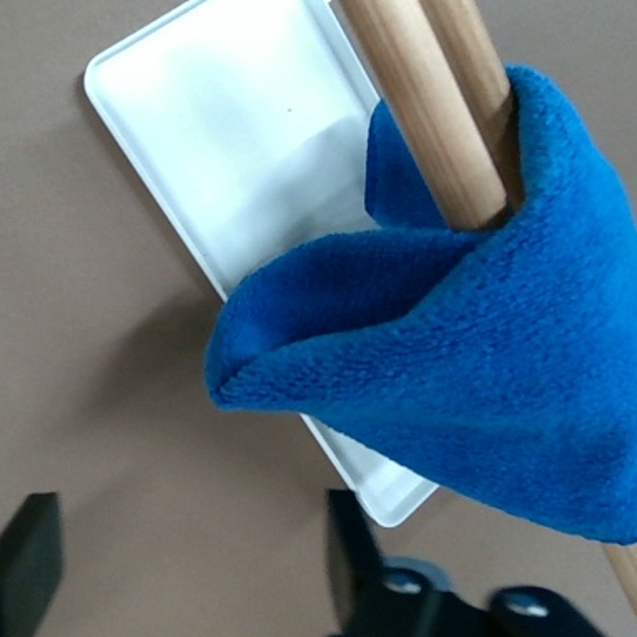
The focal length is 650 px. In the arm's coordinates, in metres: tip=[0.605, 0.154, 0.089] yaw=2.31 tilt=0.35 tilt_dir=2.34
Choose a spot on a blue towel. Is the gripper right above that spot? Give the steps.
Blue towel: at (496, 351)
Spot straight below the gripper: (125, 416)
Error right in the image ≈ 0.058 m
Error up in the image ≈ 0.046 m
Image right, in the arm's axes = (cos(yaw), sin(yaw)) = (cos(2.31), sin(2.31)) = (-0.674, 0.739)
Image up, in the arm's axes = (-sin(yaw), cos(yaw)) = (-0.739, -0.674)
Move = error right · image right + error up · image up = 0.058 · (-0.674, 0.739) + 0.046 · (-0.739, -0.674) = (-0.073, 0.012) m
Target = tip + move = (0.605, 0.154) + (-0.073, 0.012) = (0.532, 0.166) m
Distance to move = √((-0.073)² + 0.012²) = 0.074 m
Lined up (within 0.02 m)? 0.074 ≥ 0.02, so no
